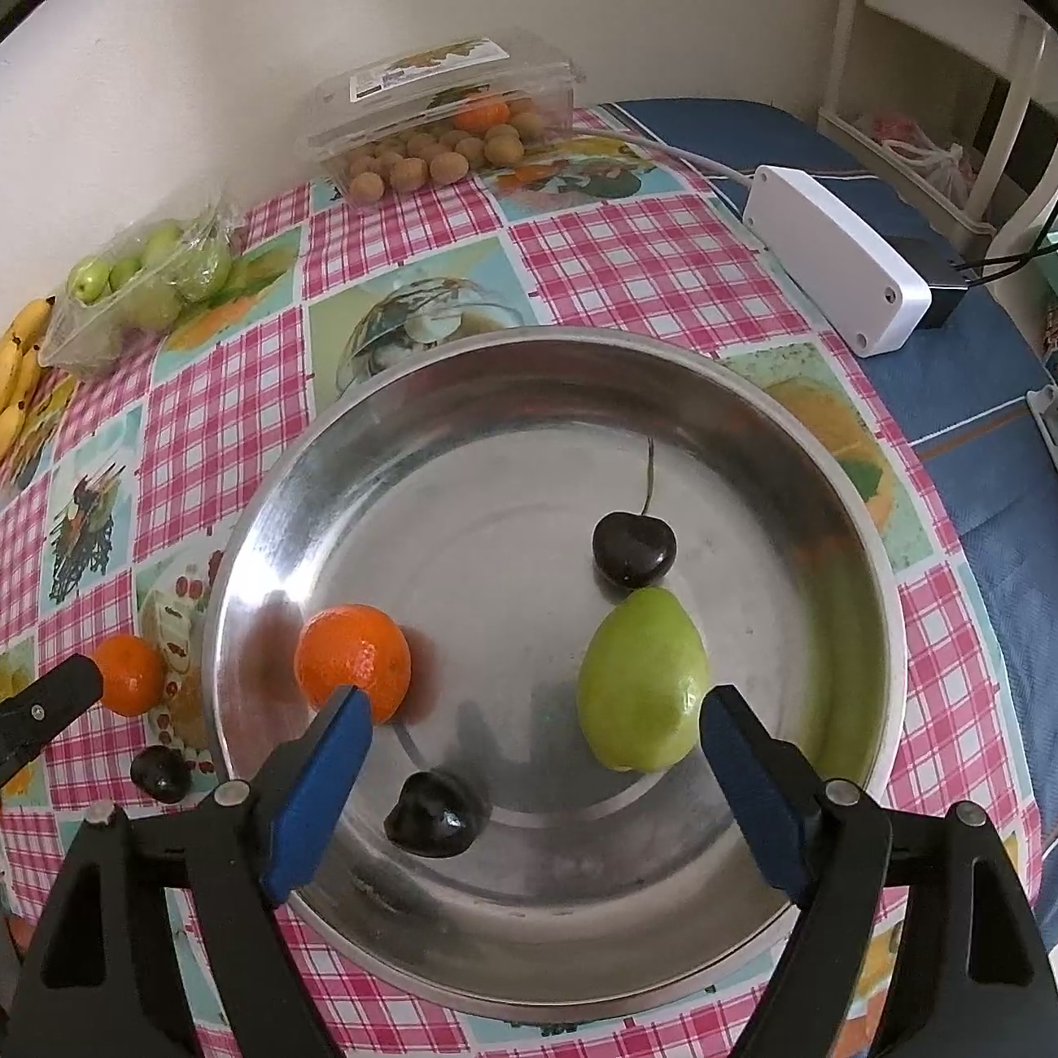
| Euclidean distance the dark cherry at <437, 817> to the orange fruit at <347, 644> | 6 centimetres |
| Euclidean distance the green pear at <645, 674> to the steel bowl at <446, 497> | 10 centimetres |
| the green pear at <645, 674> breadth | 4 centimetres |
